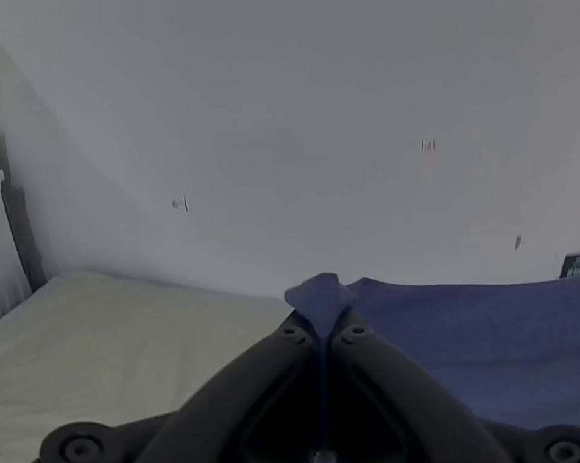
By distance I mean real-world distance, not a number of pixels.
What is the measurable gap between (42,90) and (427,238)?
3.982 feet

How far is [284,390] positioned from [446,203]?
886 millimetres

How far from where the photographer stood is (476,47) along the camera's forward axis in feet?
2.175

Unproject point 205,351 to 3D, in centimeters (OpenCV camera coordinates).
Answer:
(-20.2, 29.2, 79.7)

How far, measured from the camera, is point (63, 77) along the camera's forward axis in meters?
0.797

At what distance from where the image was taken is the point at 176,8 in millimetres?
692

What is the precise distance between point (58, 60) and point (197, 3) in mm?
471

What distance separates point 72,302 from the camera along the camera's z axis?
2.884 ft

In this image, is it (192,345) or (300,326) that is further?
(192,345)

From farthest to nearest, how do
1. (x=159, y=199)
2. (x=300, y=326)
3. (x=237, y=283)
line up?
(x=237, y=283), (x=159, y=199), (x=300, y=326)

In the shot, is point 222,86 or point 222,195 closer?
point 222,86

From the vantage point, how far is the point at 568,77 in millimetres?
659

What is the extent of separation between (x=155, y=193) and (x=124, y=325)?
36.9 centimetres

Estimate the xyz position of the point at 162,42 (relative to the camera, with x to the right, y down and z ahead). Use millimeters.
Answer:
(-331, -452, 734)

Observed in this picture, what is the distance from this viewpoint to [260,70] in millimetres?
747

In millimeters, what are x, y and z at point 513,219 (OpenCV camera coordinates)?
(640, -8, 863)

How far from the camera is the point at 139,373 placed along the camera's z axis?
0.707 metres

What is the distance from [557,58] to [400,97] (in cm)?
47.2

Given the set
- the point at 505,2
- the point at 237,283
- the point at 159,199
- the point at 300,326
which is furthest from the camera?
the point at 237,283

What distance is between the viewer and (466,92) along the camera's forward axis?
718 millimetres

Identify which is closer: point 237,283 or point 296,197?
point 296,197

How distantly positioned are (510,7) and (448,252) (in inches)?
27.18

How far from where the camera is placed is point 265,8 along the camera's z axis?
2.223 ft
